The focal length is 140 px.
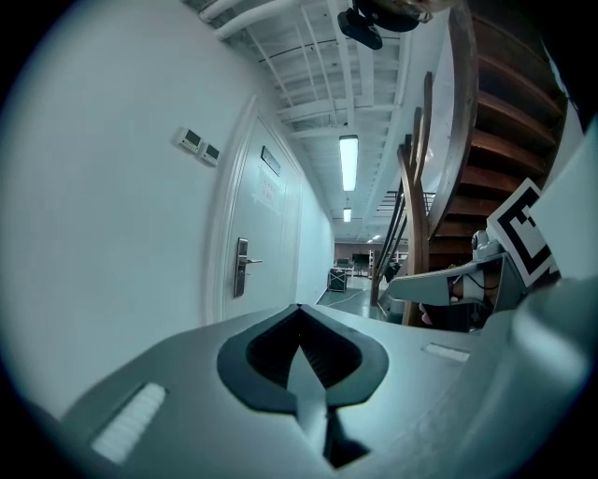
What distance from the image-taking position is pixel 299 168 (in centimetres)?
152.4

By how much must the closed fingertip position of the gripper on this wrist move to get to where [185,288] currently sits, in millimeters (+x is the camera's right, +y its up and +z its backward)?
(-438, -141, -322)

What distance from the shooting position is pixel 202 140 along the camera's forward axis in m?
0.450

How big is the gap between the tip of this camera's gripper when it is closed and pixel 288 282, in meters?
1.301

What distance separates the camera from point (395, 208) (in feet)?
5.594

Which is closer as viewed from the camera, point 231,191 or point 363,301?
point 231,191

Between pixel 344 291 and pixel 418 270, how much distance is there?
9.879 ft

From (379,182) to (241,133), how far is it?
2.194 metres

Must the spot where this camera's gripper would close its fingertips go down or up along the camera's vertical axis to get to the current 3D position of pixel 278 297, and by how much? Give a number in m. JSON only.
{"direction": "down", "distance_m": 0.466}

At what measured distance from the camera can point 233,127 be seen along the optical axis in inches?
23.34

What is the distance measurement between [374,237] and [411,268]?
3.065 metres

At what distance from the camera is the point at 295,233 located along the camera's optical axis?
4.933ft

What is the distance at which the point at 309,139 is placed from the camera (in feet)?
5.292

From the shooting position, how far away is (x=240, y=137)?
649mm

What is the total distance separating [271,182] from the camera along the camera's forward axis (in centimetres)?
101.2

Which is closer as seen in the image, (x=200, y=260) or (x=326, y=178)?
(x=200, y=260)

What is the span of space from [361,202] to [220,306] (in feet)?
11.772

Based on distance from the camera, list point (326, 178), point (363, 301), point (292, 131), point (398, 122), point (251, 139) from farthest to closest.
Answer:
1. point (363, 301)
2. point (326, 178)
3. point (292, 131)
4. point (398, 122)
5. point (251, 139)

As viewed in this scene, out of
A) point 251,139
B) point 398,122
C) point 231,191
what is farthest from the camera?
point 398,122

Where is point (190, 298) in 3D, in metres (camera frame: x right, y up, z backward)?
(-0.427, -0.242, -0.445)

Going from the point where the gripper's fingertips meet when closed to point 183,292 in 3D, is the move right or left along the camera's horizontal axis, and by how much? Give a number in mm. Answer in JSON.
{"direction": "left", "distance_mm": 442}

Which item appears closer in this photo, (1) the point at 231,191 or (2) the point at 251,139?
(1) the point at 231,191

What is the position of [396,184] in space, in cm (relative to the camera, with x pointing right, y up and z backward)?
(192.8, 104.2, -239.9)

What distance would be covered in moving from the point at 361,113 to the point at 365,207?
2.762m

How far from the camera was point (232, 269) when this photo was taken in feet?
2.238

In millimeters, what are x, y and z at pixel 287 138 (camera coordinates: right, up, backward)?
(-121, 970, -1231)

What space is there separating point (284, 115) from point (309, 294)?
2.329 m
